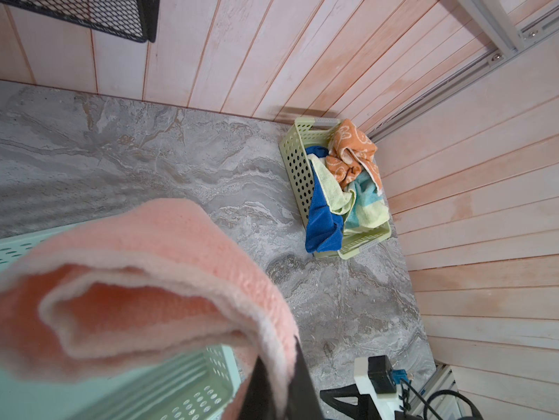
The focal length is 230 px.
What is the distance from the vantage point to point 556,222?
1.734 ft

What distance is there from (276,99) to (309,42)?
0.133 metres

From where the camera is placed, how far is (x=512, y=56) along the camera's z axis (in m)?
0.544

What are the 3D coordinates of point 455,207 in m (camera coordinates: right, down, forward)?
(0.507, -0.006, 0.676)

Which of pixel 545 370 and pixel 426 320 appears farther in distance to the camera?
pixel 426 320

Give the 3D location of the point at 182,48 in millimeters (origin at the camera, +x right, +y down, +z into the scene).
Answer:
(-146, -226, 360)

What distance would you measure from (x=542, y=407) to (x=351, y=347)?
525 millimetres

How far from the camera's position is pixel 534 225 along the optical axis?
0.557 m

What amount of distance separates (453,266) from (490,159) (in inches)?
11.63

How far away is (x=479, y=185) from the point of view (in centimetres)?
62.9

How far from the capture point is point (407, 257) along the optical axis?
793 mm

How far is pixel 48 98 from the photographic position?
0.343 m

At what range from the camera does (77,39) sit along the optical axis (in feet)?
1.004

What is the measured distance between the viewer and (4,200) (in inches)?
11.41

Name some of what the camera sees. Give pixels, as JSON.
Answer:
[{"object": "pink towel", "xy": [154, 261]}]

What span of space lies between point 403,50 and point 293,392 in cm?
62.3

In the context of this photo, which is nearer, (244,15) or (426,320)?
(244,15)

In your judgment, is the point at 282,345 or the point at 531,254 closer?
the point at 282,345
